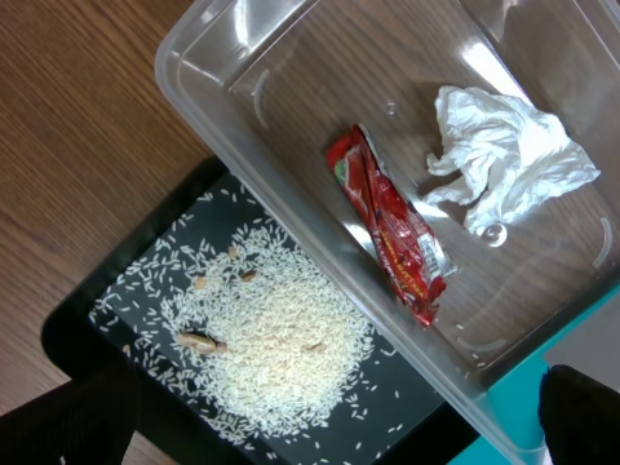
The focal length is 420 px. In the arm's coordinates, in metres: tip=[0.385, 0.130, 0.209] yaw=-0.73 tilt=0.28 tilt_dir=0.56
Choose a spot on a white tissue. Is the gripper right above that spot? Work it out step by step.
White tissue: pixel (512, 150)
Spot straight below the gripper: (322, 257)
Error right in the picture ≈ 0.111 m
Error up in the picture ≈ 0.055 m
Picture right, in the arm's axes = (cos(yaw), sin(yaw)) = (cos(-0.73), sin(-0.73)) = (0.745, -0.667)
Picture up, in the arm's axes = (-sin(yaw), cos(yaw)) = (0.667, 0.745)
Move = error right × picture right + error up × picture up = 0.111 × (0.745, -0.667) + 0.055 × (0.667, 0.745) = (0.119, -0.033) m
Target = tip + move = (0.385, 0.130) + (0.119, -0.033) = (0.504, 0.097) m
Distance to move = √(0.119² + (-0.033)²) = 0.123 m
Lined up (within 0.02 m)? 0.123 ≥ 0.02, so no
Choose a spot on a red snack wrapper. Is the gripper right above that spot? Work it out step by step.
Red snack wrapper: pixel (413, 260)
Spot straight below the gripper: (322, 257)
Error right in the picture ≈ 0.064 m
Error up in the picture ≈ -0.017 m
Picture right, in the arm's axes = (cos(yaw), sin(yaw)) = (cos(-0.73), sin(-0.73)) = (0.745, -0.667)
Picture up, in the arm's axes = (-sin(yaw), cos(yaw)) = (0.667, 0.745)
Move = error right × picture right + error up × picture up = 0.064 × (0.745, -0.667) + (-0.017) × (0.667, 0.745) = (0.036, -0.055) m
Target = tip + move = (0.385, 0.130) + (0.036, -0.055) = (0.421, 0.075) m
Distance to move = √(0.036² + (-0.055)²) = 0.066 m
Lined up (within 0.02 m)? 0.066 ≥ 0.02, so no
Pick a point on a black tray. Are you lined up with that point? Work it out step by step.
Black tray: pixel (80, 348)
Spot straight below the gripper: (322, 257)
Error right in the picture ≈ -0.169 m
Error up in the picture ≈ -0.086 m
Picture right, in the arm's axes = (cos(yaw), sin(yaw)) = (cos(-0.73), sin(-0.73)) = (0.745, -0.667)
Picture up, in the arm's axes = (-sin(yaw), cos(yaw)) = (0.667, 0.745)
Move = error right × picture right + error up × picture up = -0.169 × (0.745, -0.667) + (-0.086) × (0.667, 0.745) = (-0.183, 0.049) m
Target = tip + move = (0.385, 0.130) + (-0.183, 0.049) = (0.202, 0.179) m
Distance to move = √((-0.183)² + 0.049²) = 0.189 m
Lined up (within 0.02 m)? 0.189 ≥ 0.02, so no
